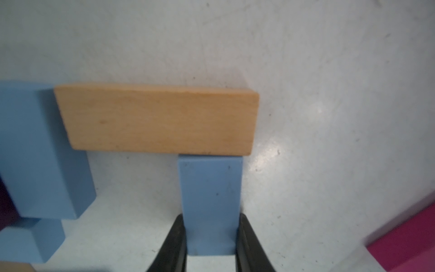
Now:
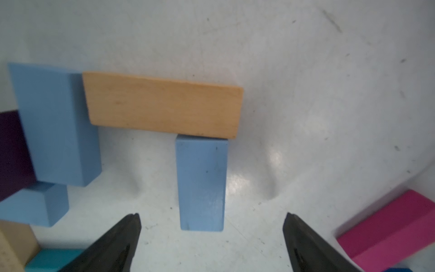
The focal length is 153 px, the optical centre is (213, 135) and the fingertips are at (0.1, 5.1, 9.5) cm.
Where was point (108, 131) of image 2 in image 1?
[98, 152]
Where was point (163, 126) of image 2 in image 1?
[161, 146]
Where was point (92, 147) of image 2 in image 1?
[80, 172]
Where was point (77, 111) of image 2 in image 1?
[54, 135]
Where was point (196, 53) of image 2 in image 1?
[196, 49]
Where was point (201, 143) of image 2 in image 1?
[209, 162]
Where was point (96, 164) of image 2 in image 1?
[88, 191]
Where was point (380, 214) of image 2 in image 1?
[419, 219]
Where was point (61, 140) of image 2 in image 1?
[38, 172]
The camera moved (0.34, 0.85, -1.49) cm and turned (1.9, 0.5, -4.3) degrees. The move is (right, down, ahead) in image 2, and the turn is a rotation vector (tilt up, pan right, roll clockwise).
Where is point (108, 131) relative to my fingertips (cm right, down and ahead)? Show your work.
Match in image 1: (98, 152)
Lens distortion: small, but non-square pixels can throw off triangulation
Estimated depth ≈ 9.4 cm
Right of the camera = (x - centre x) · depth / focal length = (108 - 213) · 9.4 / 153 = -6.5 cm
Down from the camera = (y - centre y) · depth / focal length = (131 - 135) · 9.4 / 153 = -0.2 cm
Offset = (right, down, depth) - fingertips = (-6.5, -0.2, 9.4) - (0.1, 5.1, 9.5) = (-6.6, -5.3, -0.1) cm
Between the fingers? no
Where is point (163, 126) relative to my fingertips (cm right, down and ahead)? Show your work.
Match in image 1: (161, 146)
Lens distortion: small
With the camera's turn undone = (161, 146) rotated by (-1.9, -0.5, 4.3) degrees = (158, 147)
Disparity in y = 147 - 126 = 21 px
Pixels from centre = 147 - 135 = 12 px
Depth = (focal length · move down - pixels from centre · move ahead) / disparity = (153 · 0.85 - 12 · (-1.49)) / 21 = (130.05 - (-17.88)) / 21 = 147.93 / 21 = 7.0 cm
Right of the camera = (x - centre x) · depth / focal length = (163 - 213) · 7.0 / 153 = -2.3 cm
Down from the camera = (y - centre y) · depth / focal length = (126 - 135) · 7.0 / 153 = -0.4 cm
Offset = (right, down, depth) - fingertips = (-2.3, -0.4, 7.0) - (0.1, 5.1, 9.5) = (-2.4, -5.5, -2.5) cm
Between the fingers? no
